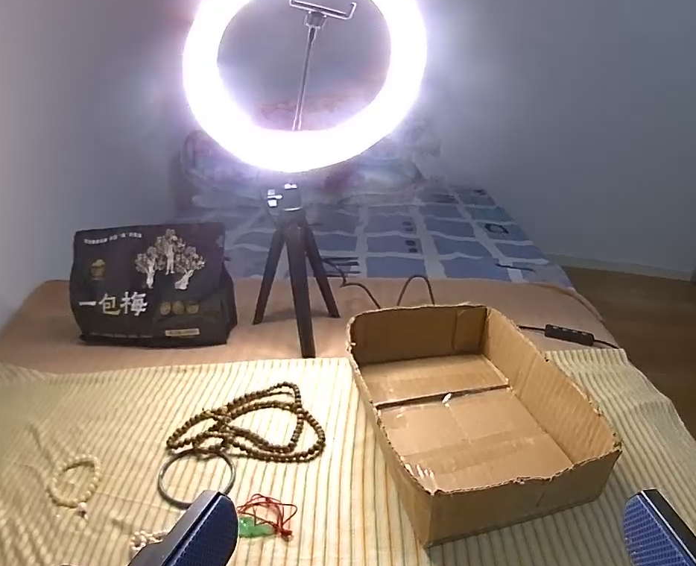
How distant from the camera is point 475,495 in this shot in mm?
255

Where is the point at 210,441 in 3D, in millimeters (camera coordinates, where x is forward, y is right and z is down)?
(394, -132, 140)

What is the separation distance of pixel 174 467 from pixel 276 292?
0.384 meters

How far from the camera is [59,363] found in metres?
0.522

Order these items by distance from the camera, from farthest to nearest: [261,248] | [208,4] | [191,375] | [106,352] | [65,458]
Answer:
[261,248]
[106,352]
[191,375]
[208,4]
[65,458]

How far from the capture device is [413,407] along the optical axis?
1.398 ft

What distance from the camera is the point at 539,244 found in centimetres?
181.8

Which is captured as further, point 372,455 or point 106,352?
point 106,352

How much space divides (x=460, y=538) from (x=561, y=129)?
5.712 ft

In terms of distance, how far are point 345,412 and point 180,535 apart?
357 mm

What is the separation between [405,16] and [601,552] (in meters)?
0.543

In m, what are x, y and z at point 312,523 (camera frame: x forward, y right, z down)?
(0.306, -0.032, 0.175)

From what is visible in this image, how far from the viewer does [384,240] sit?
1.009 meters

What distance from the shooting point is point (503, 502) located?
26.6 cm

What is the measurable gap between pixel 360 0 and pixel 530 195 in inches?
58.86

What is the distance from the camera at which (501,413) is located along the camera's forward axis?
0.414 metres

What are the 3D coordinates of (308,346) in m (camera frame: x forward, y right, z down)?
(0.541, -0.048, 0.074)

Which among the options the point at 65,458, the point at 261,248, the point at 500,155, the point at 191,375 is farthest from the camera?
the point at 500,155

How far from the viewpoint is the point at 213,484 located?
0.344 meters

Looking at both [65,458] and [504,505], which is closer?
[504,505]

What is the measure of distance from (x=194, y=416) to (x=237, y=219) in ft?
2.734

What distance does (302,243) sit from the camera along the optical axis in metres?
0.541

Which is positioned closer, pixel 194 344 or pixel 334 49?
pixel 334 49
